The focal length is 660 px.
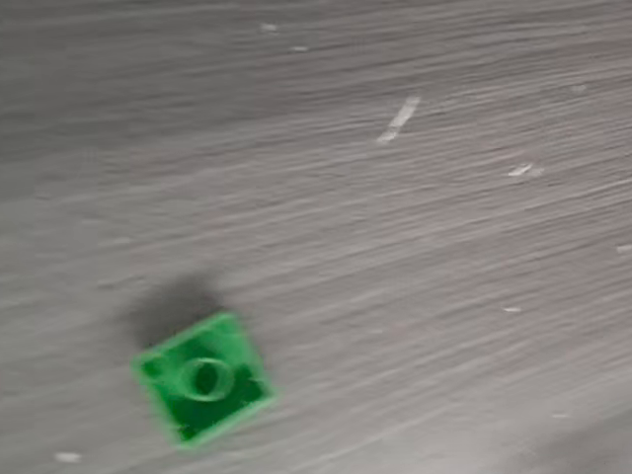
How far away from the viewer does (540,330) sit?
0.885ft

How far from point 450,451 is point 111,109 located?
0.171 meters

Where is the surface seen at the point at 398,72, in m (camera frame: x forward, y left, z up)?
(0.275, -0.035, 0.063)

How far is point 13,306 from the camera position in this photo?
258 mm

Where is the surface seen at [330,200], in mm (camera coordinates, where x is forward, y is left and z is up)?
(268, -8, 13)

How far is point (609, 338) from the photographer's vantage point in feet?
0.892

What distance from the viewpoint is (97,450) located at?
255mm

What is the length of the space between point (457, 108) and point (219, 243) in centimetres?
10.6

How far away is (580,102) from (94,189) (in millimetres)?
193

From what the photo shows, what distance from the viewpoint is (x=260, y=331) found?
0.262 metres

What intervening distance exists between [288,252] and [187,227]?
0.116 feet

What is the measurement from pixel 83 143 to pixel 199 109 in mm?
39

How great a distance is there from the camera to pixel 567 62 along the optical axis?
0.281m

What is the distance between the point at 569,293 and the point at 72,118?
196 mm

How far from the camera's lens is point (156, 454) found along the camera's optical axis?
25.6 cm

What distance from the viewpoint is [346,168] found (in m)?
0.270

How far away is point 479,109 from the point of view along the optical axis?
0.276 meters

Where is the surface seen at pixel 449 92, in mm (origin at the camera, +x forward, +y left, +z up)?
(276, -57, 57)

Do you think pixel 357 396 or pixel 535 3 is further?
pixel 535 3
